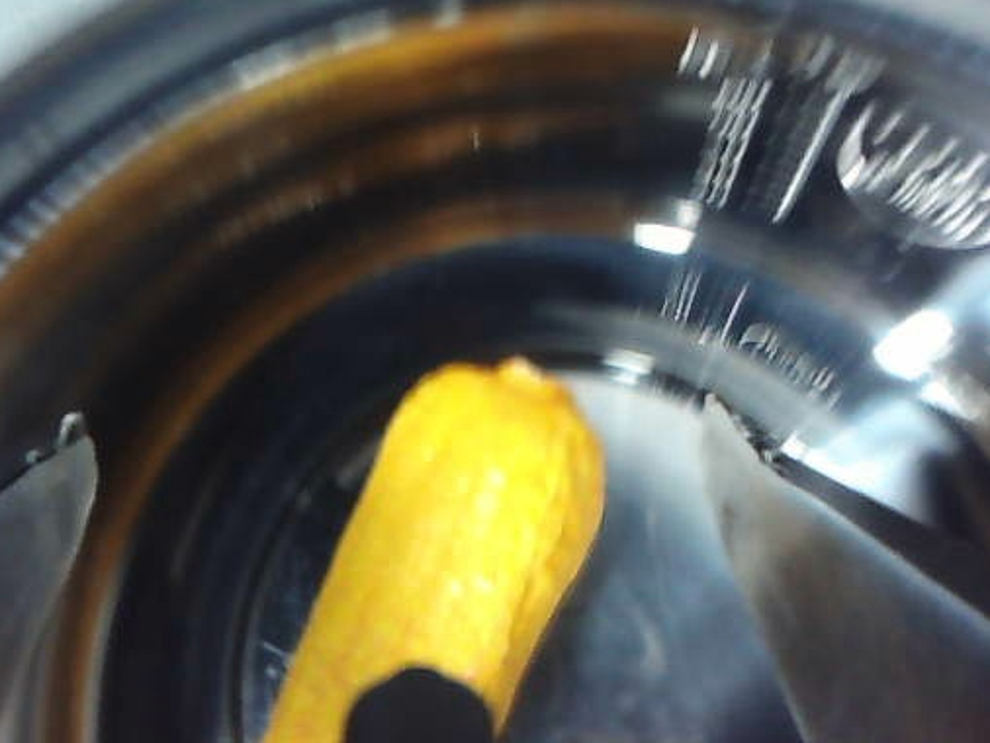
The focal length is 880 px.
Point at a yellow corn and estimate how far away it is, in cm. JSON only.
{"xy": [478, 513], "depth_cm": 14.2}
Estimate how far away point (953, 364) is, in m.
0.163
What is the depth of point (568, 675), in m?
0.193
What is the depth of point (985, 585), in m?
0.087
